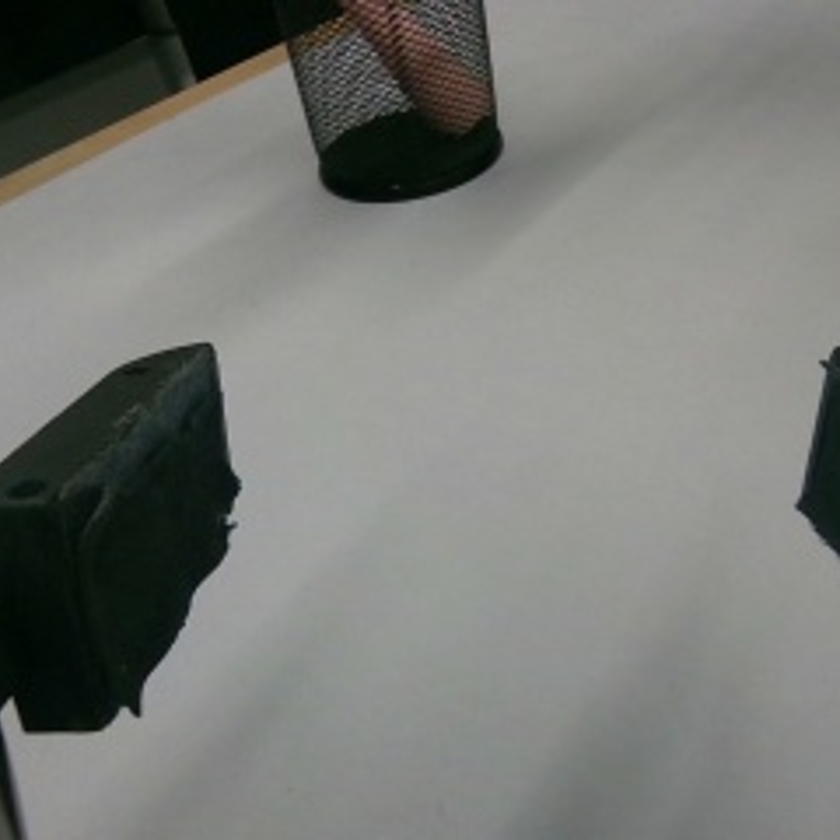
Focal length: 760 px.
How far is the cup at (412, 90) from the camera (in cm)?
30.3
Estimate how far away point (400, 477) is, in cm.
19.9
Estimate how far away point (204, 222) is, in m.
0.328
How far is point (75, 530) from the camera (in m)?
0.069
